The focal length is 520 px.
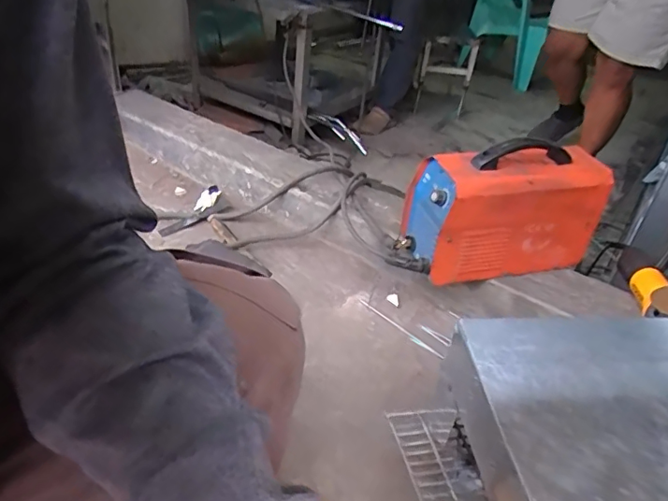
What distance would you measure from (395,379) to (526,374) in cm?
36.9

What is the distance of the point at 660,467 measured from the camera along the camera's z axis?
489 millimetres

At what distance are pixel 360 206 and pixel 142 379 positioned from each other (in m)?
0.91

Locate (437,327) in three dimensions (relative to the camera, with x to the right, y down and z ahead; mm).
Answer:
(198, 148, 1002)

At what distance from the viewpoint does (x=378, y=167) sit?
2172 mm

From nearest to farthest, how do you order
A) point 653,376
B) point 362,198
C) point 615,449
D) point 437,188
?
1. point 615,449
2. point 653,376
3. point 437,188
4. point 362,198

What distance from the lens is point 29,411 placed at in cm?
26.0

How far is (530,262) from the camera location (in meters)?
0.97

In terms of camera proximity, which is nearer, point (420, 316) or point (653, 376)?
point (653, 376)

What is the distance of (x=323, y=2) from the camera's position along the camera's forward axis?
1.90 m

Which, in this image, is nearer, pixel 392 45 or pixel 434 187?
pixel 434 187

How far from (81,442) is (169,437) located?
0.04 m

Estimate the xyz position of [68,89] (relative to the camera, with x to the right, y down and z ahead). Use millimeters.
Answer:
(-116, -70, 228)

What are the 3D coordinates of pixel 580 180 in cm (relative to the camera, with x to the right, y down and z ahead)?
(41.8, -11.8, 88.5)

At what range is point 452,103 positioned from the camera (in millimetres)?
2733

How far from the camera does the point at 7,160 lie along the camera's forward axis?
0.709ft

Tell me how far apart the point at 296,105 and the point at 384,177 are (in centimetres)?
45.1

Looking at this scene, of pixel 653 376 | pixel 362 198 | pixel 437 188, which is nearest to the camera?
pixel 653 376

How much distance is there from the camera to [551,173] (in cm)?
88.7

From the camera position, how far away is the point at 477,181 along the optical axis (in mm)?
841

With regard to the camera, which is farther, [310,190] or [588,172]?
[310,190]

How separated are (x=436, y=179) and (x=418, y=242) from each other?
127 mm

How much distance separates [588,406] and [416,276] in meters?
0.55
